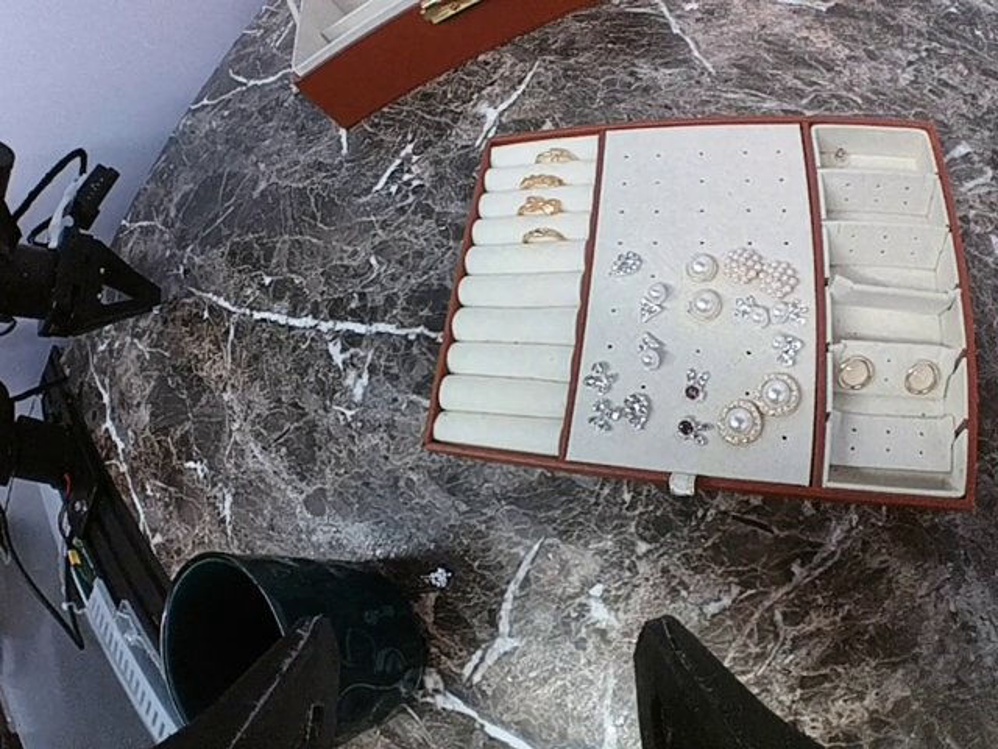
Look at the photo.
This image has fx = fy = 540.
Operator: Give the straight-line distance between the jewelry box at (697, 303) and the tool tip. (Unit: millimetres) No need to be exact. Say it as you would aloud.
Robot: one hundred forty millimetres
